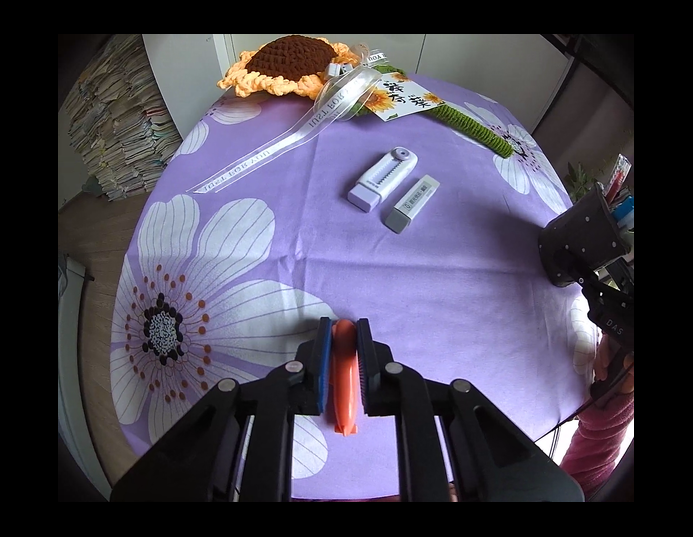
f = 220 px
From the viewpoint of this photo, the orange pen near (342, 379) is 10.3 centimeters away.
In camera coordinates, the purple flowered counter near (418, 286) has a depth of 14.0 centimeters.
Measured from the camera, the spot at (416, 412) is 5.2 centimeters away.
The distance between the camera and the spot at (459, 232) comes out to 15.8 centimeters.
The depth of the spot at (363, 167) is 17.5 centimeters.
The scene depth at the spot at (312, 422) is 10.5 centimeters.
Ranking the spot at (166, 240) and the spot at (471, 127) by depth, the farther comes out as the spot at (471, 127).
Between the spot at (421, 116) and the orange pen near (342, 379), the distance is 29.5 centimeters.
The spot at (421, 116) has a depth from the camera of 22.2 centimeters.
